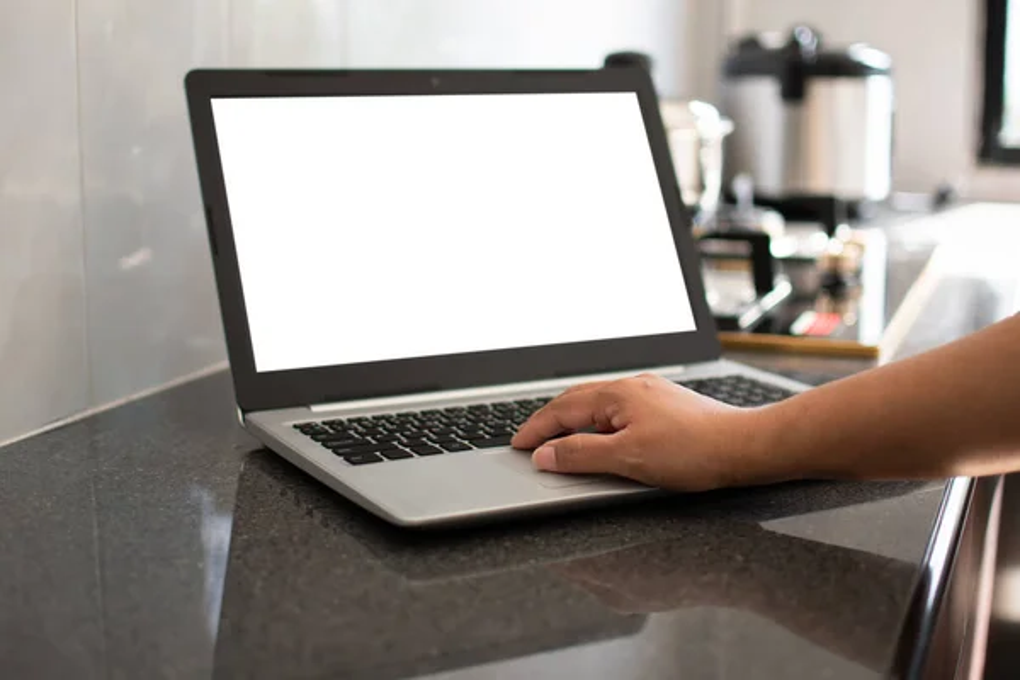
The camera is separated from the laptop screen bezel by 1.42 metres.
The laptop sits 1.45 metres from the camera.
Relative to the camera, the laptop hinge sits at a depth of 1.43 metres.
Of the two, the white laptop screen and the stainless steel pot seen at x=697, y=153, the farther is the stainless steel pot.
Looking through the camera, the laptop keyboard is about 1.33 metres away.
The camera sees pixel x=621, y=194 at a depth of 1.55 metres.
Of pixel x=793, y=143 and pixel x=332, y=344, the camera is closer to pixel x=332, y=344.
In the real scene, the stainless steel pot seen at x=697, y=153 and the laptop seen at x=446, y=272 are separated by 0.80 metres, point to point.
